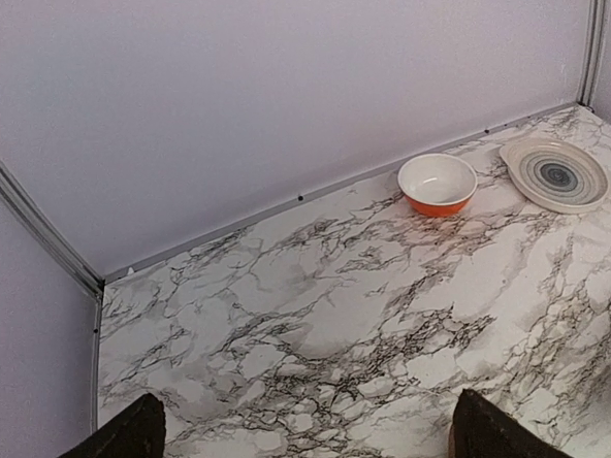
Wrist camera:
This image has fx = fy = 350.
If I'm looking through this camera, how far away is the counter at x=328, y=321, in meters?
0.428
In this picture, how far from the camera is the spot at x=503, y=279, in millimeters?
402
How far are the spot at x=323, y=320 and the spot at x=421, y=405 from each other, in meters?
0.163
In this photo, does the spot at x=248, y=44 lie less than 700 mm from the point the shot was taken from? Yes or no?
yes
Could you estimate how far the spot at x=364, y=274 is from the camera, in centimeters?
46.2
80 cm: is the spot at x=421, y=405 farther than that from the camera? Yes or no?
no
